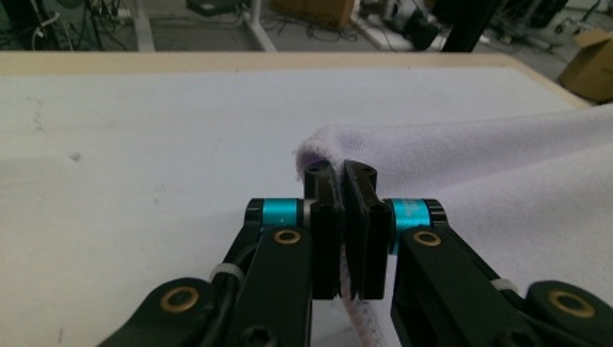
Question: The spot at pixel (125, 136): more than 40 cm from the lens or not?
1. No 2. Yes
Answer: 1.

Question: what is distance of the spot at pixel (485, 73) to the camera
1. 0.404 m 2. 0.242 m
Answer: 1.

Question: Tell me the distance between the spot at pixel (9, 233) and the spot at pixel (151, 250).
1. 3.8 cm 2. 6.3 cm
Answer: 2.

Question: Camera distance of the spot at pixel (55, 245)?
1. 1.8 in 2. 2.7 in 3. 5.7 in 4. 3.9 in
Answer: 3.

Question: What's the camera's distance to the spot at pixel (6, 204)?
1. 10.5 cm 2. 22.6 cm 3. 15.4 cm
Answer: 3.

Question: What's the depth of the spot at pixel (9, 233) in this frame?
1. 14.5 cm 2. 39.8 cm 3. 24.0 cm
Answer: 1.

